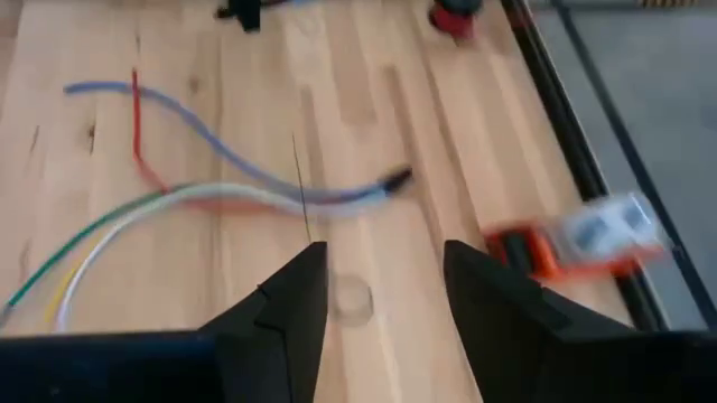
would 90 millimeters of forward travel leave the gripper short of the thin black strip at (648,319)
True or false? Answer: True
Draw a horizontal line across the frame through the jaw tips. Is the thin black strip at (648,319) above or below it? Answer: Below
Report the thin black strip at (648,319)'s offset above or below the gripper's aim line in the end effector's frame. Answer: 201 millimeters down
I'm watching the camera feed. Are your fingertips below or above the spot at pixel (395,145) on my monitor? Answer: Below
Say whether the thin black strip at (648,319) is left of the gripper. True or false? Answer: False
